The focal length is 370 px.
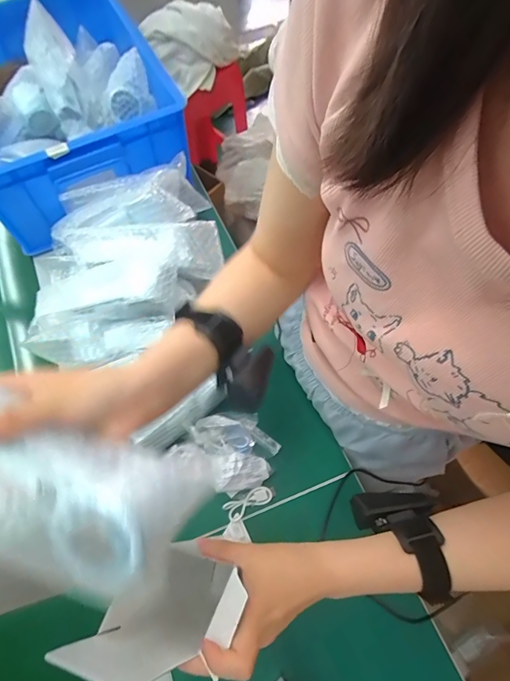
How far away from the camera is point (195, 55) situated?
1213mm

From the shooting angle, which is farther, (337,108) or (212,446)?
(212,446)

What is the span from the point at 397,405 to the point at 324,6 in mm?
287

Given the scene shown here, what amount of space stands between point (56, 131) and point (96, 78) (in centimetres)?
11.5

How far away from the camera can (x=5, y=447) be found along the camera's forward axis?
197 mm

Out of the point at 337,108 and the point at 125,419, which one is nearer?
the point at 337,108

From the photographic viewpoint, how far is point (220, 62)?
127.7 centimetres

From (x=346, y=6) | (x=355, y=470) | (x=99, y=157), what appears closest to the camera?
(x=346, y=6)

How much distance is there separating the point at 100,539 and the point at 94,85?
2.518 ft

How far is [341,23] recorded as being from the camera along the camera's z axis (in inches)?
7.40

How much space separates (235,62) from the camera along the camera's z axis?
1338mm

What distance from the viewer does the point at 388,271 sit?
0.725 feet

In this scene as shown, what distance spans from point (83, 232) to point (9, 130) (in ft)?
1.244

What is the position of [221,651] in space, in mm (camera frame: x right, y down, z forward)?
(-23, 214, 230)

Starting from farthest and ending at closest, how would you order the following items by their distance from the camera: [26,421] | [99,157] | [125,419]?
[99,157] > [125,419] > [26,421]

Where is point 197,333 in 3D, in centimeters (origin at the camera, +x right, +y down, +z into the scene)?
(-4.7, -0.3, 29.4)

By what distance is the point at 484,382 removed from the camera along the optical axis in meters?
0.212

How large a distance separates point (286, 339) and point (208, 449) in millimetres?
177

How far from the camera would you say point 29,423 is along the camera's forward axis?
21.1cm

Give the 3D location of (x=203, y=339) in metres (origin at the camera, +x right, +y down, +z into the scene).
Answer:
(-0.043, 0.001, 0.293)

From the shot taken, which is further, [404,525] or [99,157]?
[99,157]

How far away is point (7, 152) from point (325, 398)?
62.6cm

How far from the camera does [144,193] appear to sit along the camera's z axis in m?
0.508
